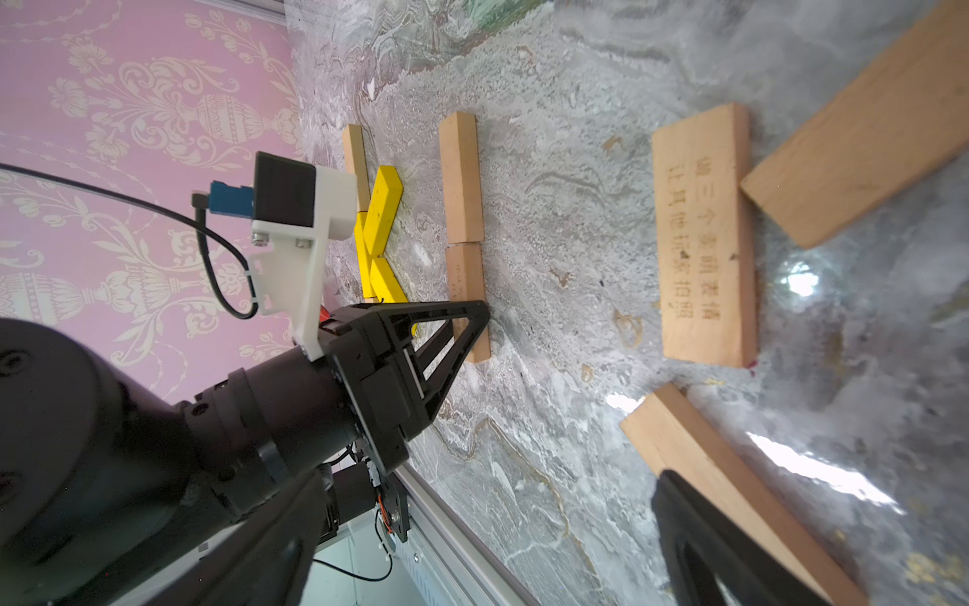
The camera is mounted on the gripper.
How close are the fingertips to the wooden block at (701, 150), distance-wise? About 0.115 metres.
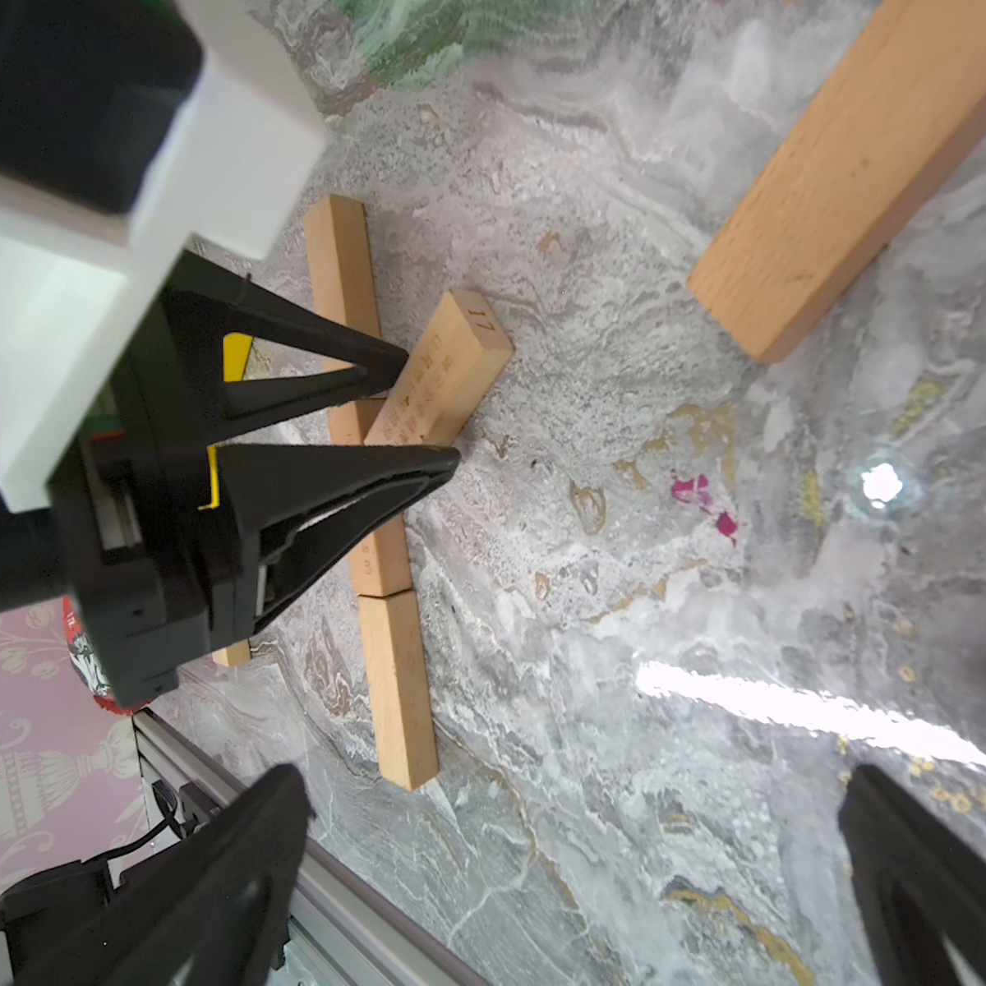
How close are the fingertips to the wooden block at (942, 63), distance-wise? About 0.130 metres.
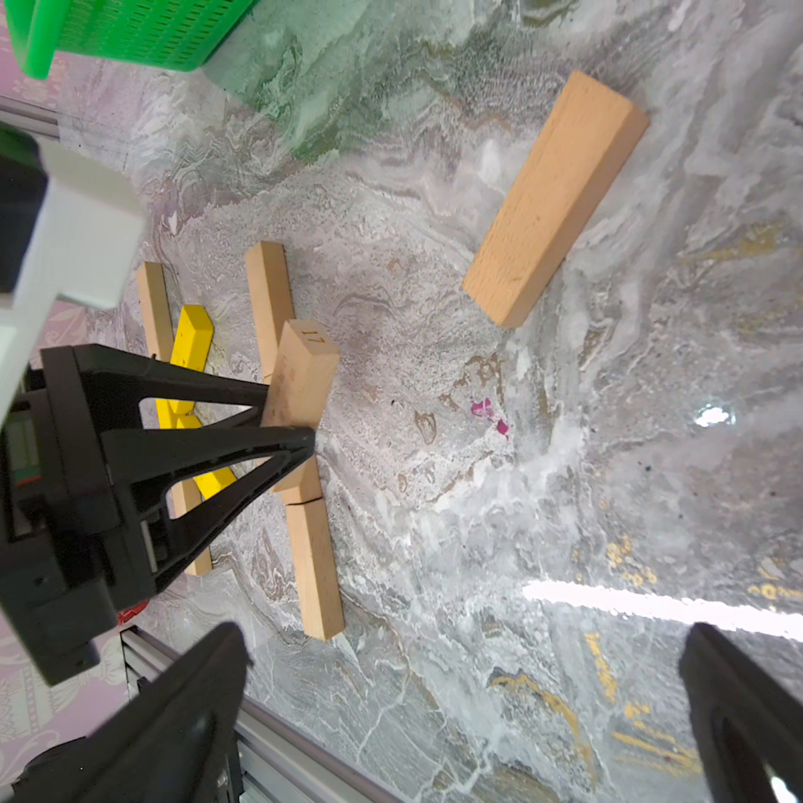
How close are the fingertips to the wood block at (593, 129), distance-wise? About 0.137 metres.
